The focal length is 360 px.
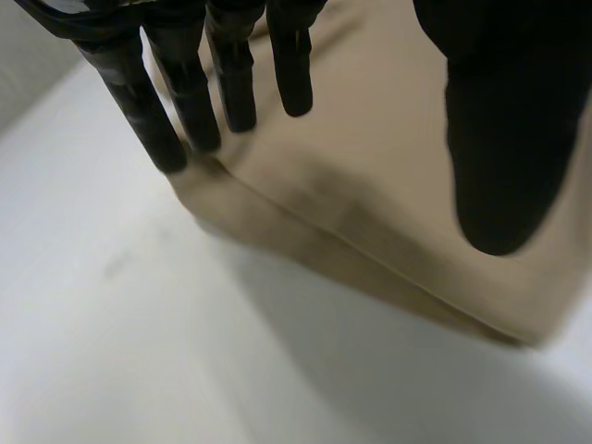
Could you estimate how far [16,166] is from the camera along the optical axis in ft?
1.75

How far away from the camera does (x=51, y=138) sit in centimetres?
53.2

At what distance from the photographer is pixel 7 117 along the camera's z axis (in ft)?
2.13

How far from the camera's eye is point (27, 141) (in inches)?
22.53

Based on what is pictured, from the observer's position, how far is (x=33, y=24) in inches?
24.13

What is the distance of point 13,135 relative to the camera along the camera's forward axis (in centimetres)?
62.4

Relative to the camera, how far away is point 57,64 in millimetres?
656
